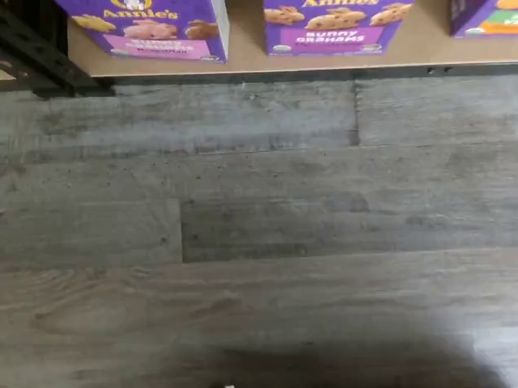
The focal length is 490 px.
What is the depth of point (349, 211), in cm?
63.8
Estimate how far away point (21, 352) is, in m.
0.640
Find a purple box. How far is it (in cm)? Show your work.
Location: (303, 27)
Edges: (266, 27), (397, 27)
Size in pixels = 397 - 266 = 131 px
Real size ~ 13.4 cm
Depth = focal length * real size / size in pixels = 490 * 13.4 / 131 = 50.1 cm
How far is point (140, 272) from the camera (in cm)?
64.2
